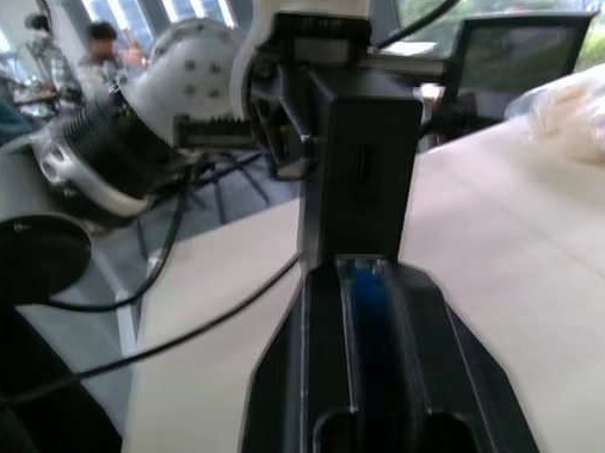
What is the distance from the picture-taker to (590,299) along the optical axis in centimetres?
32.8

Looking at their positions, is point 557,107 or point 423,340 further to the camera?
point 557,107

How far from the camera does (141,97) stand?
0.770ft

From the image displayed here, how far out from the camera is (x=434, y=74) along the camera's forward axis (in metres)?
0.16

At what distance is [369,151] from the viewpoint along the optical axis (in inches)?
4.33

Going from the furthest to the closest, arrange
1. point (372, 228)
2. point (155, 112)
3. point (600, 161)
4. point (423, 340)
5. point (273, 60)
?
point (600, 161) → point (155, 112) → point (273, 60) → point (372, 228) → point (423, 340)

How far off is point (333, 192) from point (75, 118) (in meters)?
0.19

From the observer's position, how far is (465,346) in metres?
0.06

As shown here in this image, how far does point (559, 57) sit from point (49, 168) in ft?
3.15

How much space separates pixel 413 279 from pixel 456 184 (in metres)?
0.49

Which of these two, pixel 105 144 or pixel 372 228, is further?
pixel 105 144

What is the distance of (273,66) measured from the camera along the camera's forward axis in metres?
0.16

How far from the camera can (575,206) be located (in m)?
0.42

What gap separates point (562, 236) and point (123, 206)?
0.35 metres

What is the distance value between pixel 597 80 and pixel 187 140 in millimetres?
511

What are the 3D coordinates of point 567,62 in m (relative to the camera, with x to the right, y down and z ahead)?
(0.509, -0.316, 0.893)

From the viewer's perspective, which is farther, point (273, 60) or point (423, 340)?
point (273, 60)

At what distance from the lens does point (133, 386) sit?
0.40 m

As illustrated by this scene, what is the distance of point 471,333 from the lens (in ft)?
0.22

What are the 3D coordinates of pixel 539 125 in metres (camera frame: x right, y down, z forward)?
(0.286, -0.121, 0.559)

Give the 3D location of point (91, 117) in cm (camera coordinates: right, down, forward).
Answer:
(-10.7, -5.5, 24.6)

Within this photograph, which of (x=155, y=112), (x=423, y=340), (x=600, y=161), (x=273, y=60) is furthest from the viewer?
(x=600, y=161)
